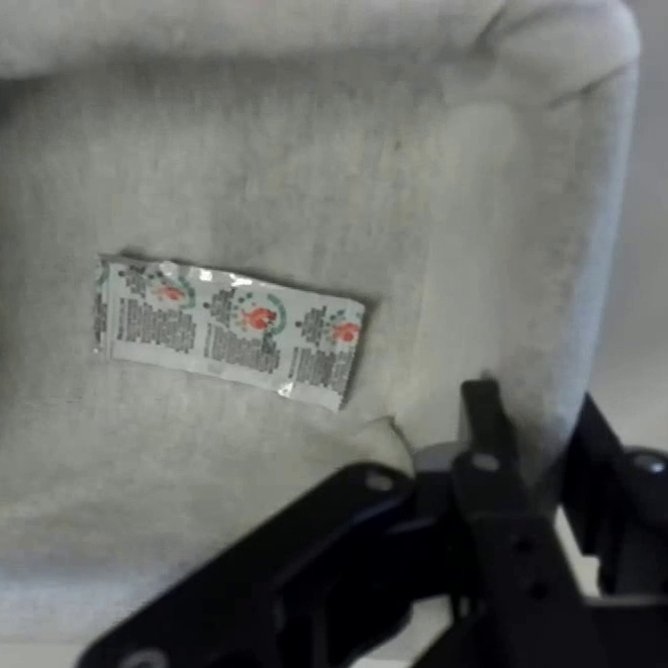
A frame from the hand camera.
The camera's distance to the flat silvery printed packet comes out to 23.5 cm.
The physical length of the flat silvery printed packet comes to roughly 8.4 cm.
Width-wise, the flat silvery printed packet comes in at 3.5 cm.
